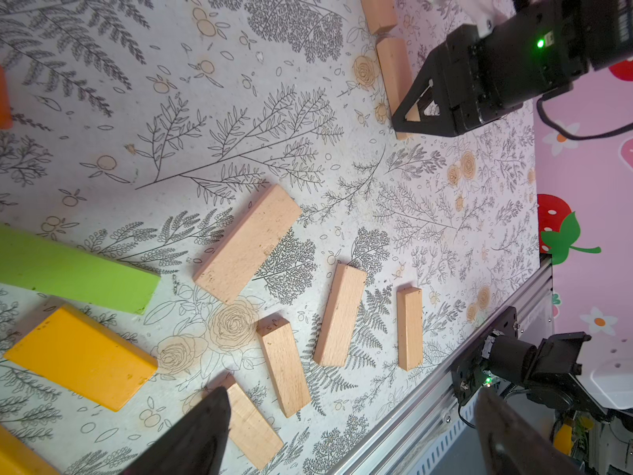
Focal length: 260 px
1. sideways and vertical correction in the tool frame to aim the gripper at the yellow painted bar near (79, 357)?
To center the yellow painted bar near (79, 357) on the tool axis, the gripper moves 152 mm to the left and 29 mm down.
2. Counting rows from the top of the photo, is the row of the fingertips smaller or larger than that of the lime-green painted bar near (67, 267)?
The row number is larger for the fingertips.
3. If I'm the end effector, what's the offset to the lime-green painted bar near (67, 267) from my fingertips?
The move that takes the tool tip to the lime-green painted bar near (67, 267), in its own frame, is 155 mm to the left, 14 mm up and 61 mm forward.
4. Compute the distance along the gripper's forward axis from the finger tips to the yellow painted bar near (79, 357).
The forward distance from the fingertips along the approach axis to the yellow painted bar near (79, 357) is 43 mm.
